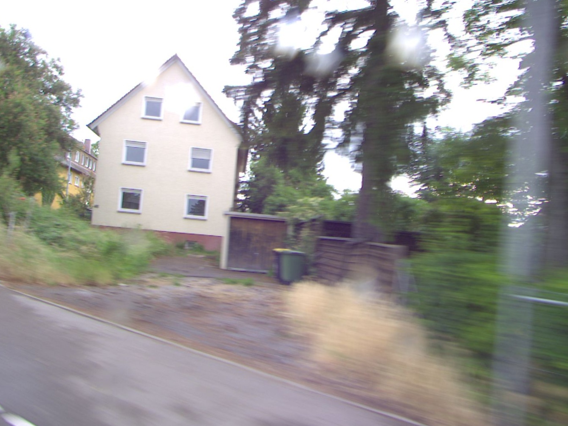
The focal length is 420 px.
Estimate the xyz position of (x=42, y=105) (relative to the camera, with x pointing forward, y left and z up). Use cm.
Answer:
(1878, 1090, 468)

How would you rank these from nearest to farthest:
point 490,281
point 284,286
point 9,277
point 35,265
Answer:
point 490,281, point 9,277, point 35,265, point 284,286

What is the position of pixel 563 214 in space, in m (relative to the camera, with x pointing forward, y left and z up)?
(8.12, -5.25, -0.03)

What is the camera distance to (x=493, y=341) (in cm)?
363

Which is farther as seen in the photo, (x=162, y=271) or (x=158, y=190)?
(x=158, y=190)

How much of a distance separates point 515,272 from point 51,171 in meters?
19.1

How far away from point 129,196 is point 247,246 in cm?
1503

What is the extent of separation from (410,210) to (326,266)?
550cm

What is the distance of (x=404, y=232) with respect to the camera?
15.9 meters

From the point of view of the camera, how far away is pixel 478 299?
4055 millimetres

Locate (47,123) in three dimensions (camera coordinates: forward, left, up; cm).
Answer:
(1799, 1025, 373)

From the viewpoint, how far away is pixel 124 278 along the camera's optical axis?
1101 cm

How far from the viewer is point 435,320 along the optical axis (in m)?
4.76

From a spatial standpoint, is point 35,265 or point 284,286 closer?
point 35,265

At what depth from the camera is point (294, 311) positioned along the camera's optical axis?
6.85m

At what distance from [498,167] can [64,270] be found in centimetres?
1151

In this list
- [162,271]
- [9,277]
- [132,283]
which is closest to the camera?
[9,277]

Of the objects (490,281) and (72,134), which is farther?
(72,134)

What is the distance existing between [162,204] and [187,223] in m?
1.82

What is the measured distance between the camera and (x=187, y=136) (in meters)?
24.9

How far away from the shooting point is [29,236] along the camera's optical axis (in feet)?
31.3

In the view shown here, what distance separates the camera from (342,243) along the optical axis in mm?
11469

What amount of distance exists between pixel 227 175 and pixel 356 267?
54.3ft
